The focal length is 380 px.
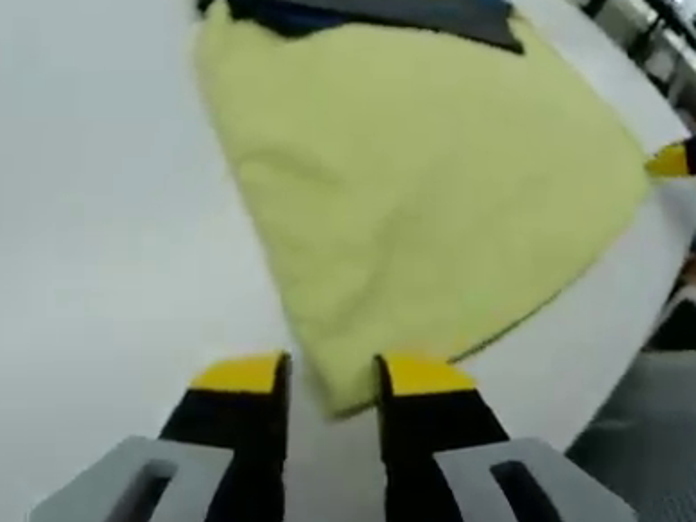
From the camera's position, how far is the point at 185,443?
71 millimetres

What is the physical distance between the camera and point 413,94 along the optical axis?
20.3cm

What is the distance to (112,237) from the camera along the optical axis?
0.123 meters

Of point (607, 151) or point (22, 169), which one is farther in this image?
point (607, 151)

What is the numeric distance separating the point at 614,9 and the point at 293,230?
6.652 feet

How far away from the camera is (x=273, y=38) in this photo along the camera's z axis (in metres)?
0.190

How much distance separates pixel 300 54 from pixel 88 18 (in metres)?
0.145

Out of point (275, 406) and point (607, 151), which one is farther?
point (607, 151)

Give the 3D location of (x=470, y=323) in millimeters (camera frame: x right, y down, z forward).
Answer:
(51, 27, 152)

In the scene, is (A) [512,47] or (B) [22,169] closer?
(B) [22,169]

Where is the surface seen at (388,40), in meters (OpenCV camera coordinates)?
(0.029, -0.145, 0.222)

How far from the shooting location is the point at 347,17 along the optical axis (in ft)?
0.722

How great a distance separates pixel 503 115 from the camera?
222 mm

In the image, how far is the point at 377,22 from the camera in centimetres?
23.1

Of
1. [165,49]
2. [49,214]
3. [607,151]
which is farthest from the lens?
[607,151]

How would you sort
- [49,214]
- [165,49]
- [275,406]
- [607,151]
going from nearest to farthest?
[275,406], [49,214], [165,49], [607,151]

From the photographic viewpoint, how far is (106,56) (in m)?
0.155

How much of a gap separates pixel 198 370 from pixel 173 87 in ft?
0.437

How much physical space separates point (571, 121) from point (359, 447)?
279mm

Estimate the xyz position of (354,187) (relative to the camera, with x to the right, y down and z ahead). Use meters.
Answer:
(0.003, -0.032, 0.162)

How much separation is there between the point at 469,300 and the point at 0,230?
19.7 centimetres

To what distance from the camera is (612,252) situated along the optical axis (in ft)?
0.665

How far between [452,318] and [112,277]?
0.131 metres
